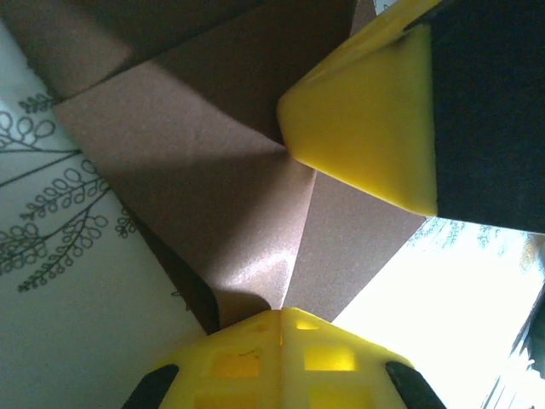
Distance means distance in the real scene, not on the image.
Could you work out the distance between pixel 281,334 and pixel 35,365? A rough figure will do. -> 48 millimeters
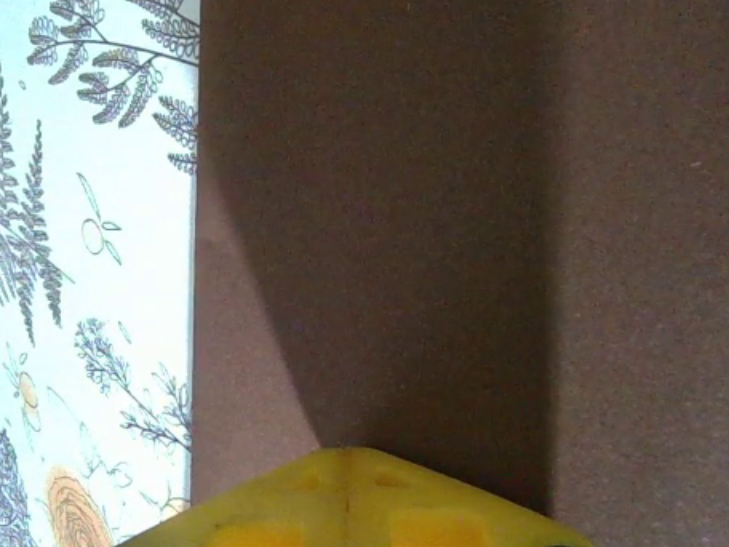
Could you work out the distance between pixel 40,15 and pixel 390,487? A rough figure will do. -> 118 millimeters
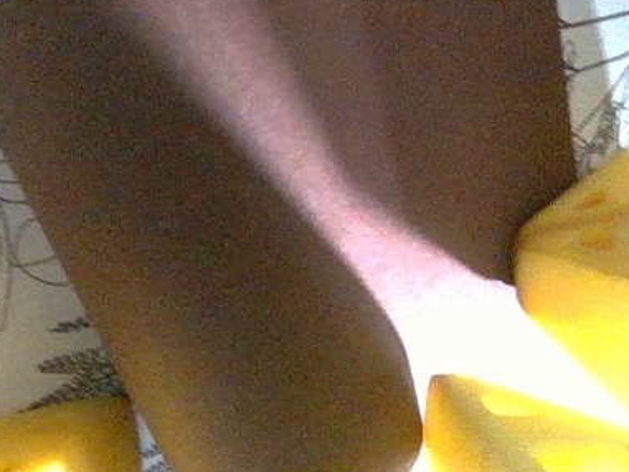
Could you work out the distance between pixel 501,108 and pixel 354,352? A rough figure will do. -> 46 millimeters
